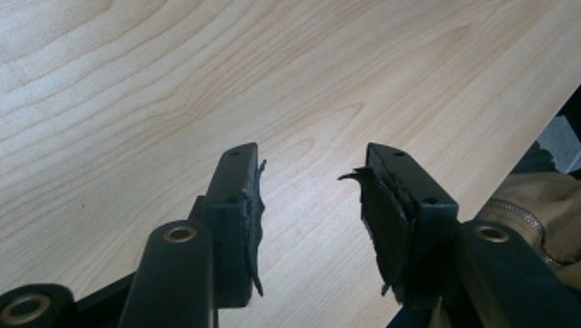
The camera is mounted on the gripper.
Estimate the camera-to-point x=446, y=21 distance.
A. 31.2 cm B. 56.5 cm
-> A
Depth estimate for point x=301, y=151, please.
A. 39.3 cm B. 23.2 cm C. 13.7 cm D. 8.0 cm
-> B
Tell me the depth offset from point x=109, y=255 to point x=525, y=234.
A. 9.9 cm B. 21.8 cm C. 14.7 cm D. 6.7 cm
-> C
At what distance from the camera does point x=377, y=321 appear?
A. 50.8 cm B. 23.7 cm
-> B
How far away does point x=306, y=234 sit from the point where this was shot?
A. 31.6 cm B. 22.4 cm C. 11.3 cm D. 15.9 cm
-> B
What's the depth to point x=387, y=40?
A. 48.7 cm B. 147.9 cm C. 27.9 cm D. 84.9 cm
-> C
